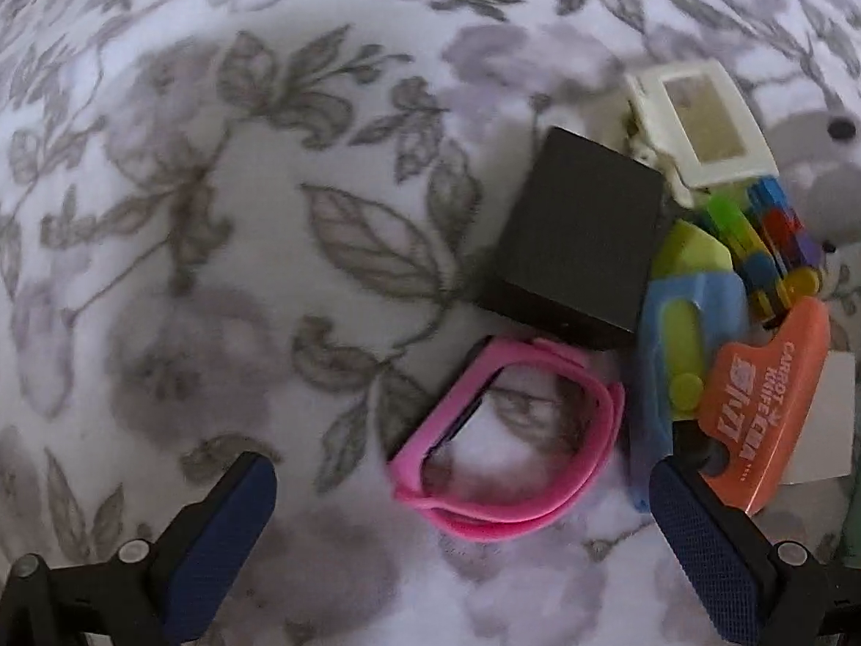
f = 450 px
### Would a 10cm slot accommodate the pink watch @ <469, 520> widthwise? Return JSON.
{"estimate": true}

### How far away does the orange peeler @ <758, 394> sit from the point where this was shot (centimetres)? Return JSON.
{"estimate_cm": 9.4}

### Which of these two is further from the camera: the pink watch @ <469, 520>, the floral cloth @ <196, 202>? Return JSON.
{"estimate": "floral cloth"}

